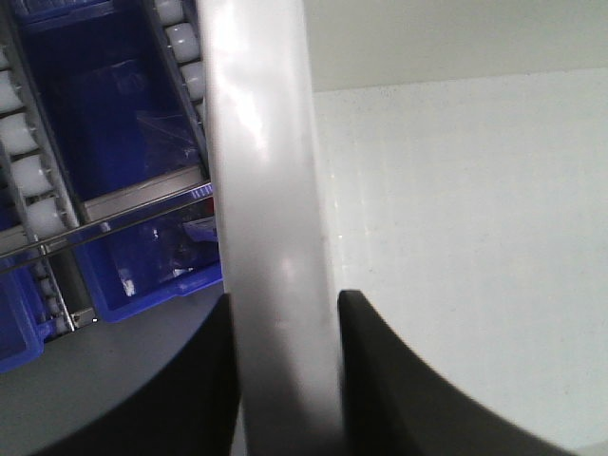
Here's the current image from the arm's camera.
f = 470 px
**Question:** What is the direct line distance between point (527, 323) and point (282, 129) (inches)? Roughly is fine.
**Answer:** 11in

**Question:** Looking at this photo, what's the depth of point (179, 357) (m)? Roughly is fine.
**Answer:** 0.09m

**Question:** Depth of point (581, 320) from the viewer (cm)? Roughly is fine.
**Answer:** 31cm

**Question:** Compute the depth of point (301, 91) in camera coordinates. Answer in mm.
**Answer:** 84mm

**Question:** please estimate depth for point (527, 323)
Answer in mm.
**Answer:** 302mm

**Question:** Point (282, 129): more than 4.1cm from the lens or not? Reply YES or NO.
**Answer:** YES

